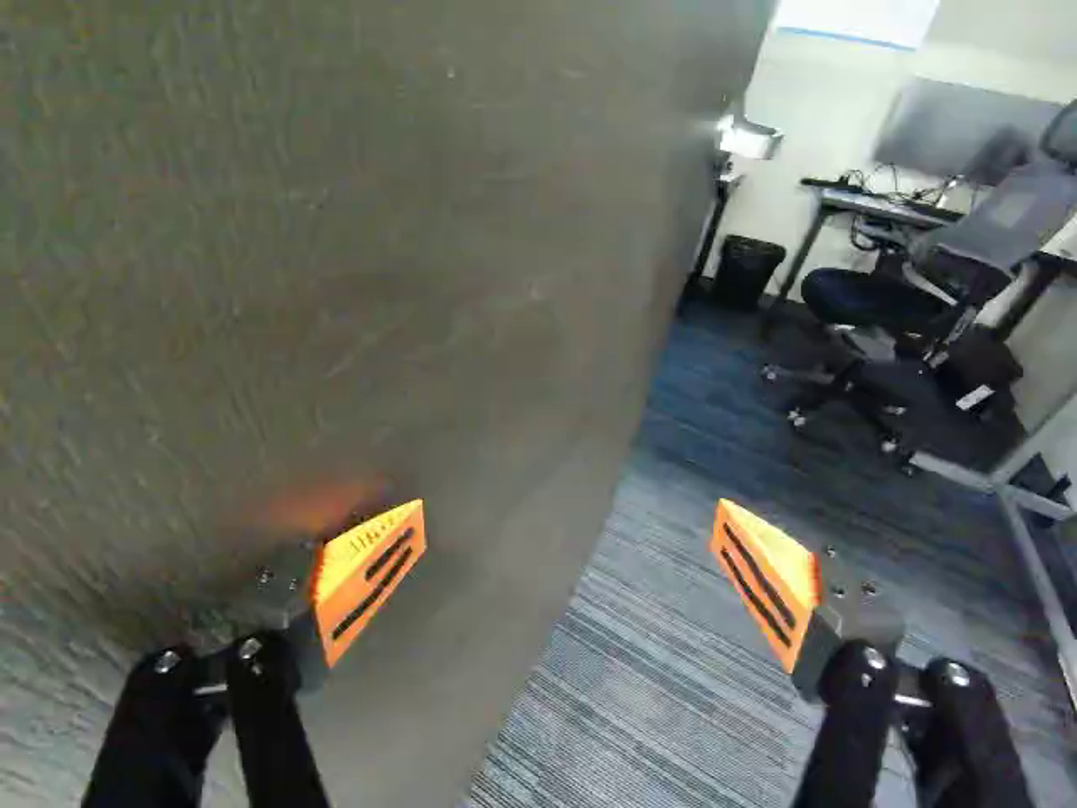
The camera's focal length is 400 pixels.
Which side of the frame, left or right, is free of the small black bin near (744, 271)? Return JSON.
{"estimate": "left"}
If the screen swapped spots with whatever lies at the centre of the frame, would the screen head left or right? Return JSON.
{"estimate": "left"}
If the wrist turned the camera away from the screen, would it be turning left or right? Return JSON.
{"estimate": "left"}
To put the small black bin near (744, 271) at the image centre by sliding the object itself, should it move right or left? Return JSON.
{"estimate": "left"}
